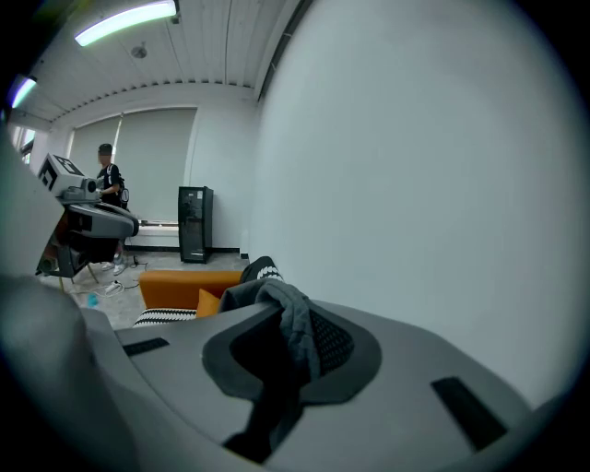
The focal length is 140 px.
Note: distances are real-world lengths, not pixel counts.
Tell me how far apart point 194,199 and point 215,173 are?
60.7 cm

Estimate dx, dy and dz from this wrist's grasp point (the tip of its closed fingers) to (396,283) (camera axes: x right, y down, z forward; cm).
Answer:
(14.1, 1.5, 4.8)

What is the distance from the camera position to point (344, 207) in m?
0.258

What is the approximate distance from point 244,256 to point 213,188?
3.882 ft

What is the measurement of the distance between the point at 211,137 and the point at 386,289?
2.673 m

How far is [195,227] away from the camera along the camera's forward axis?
63.69 inches

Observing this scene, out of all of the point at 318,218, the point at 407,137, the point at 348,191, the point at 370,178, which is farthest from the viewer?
the point at 318,218

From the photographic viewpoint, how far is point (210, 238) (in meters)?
1.953

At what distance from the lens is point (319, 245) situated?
33.1 cm

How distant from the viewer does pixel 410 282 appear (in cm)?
13.8

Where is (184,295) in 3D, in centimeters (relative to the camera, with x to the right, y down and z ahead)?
(-53.5, 30.4, 52.9)

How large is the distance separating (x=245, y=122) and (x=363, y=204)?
2603 mm

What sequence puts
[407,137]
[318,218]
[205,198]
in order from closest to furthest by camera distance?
[407,137], [318,218], [205,198]

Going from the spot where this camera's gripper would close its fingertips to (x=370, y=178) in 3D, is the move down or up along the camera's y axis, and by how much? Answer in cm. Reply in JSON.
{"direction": "up", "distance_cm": 14.0}

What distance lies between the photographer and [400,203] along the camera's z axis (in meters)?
0.156

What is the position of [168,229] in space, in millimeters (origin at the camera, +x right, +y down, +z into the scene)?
(-2130, -54, 1833)

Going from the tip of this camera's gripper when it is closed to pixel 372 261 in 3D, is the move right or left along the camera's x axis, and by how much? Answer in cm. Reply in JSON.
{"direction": "right", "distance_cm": 12.4}

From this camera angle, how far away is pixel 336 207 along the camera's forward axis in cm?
28.0

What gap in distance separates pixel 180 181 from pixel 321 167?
253.1 centimetres

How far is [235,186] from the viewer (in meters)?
2.028

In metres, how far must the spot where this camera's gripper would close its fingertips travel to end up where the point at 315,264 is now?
0.244

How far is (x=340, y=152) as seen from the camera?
0.871 feet

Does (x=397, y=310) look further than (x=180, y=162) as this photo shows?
No

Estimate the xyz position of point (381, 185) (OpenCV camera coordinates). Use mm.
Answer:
(127, -70, 183)

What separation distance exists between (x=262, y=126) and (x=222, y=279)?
1787 mm

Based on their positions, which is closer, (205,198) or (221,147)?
(205,198)

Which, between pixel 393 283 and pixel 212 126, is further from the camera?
pixel 212 126
